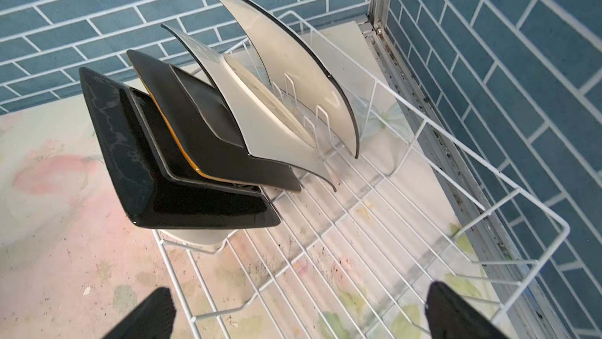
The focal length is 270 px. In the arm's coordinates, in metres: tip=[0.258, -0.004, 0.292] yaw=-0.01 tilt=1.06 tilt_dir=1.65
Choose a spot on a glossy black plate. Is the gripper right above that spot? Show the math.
Glossy black plate: at (124, 161)
Spot straight below the gripper: (327, 324)
Error right in the picture ~ -0.143 m
Error up in the picture ~ 0.098 m
Picture right, in the arm's axes = (cos(yaw), sin(yaw)) = (cos(-0.01), sin(-0.01)) = (1.000, -0.010)
Picture up, in the arm's axes = (-sin(yaw), cos(yaw)) = (0.010, 1.000)
Move = error right * picture right + error up * picture up = -0.143 * (1.000, -0.010) + 0.098 * (0.010, 1.000) = (-0.142, 0.099) m
New position = tip + move = (0.258, -0.004) + (-0.142, 0.099) = (0.116, 0.095) m
Distance to move = sqrt((-0.142)**2 + 0.099**2) = 0.173 m
Lined up (within 0.02 m)? 0.173 >= 0.02, so no
